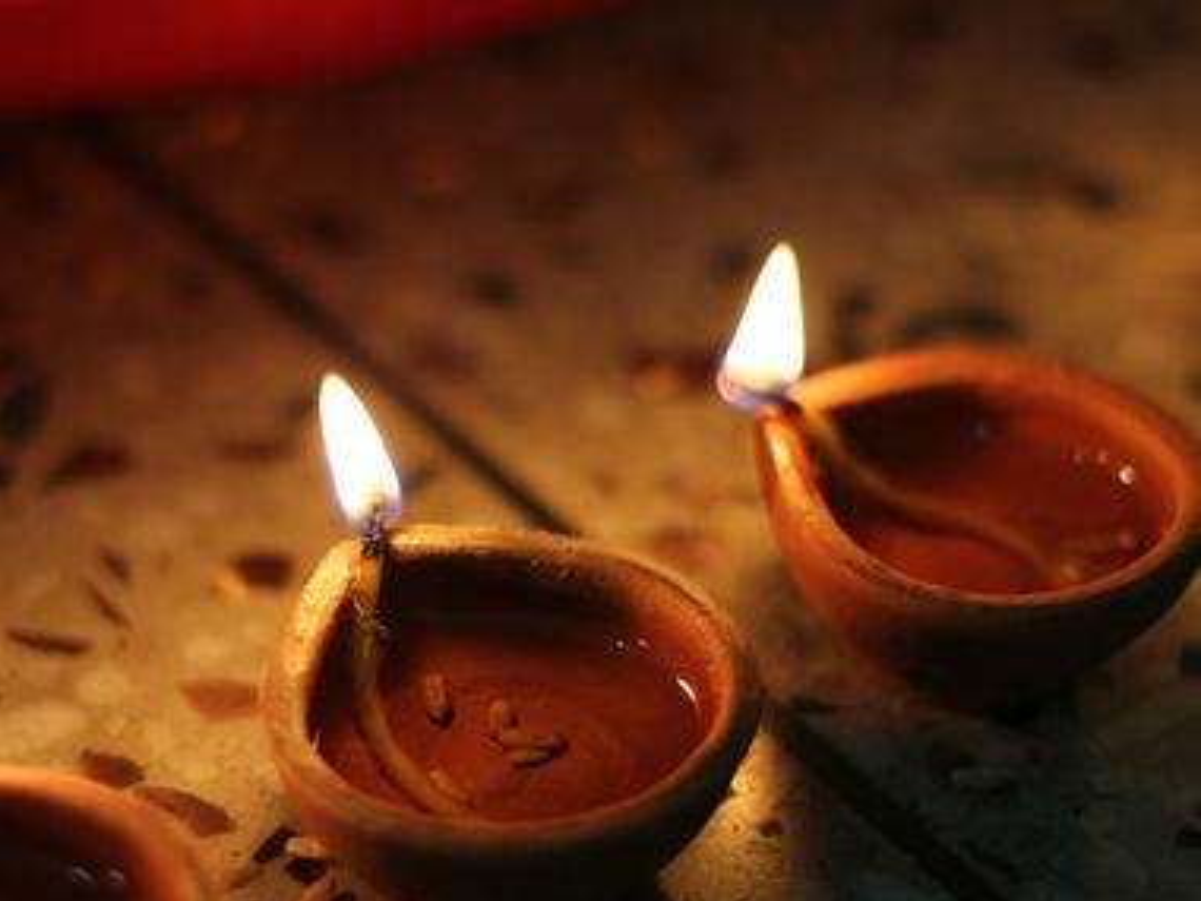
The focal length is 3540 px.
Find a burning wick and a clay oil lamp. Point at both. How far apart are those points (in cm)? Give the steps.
Burning wick: pixel (368, 633), depth: about 46.0 cm
Clay oil lamp: pixel (497, 706), depth: about 46.5 cm
Difference across the image: about 2.0 cm
Depth difference = 46.5 - 46.0 = 0.5 cm
Distance = sqrt(difference across the image^2 + depth difference^2) = sqrt(2.0^2 + 0.5^2) = 2.1 cm
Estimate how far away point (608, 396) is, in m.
0.56
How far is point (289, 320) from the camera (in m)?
0.57
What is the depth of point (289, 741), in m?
0.44
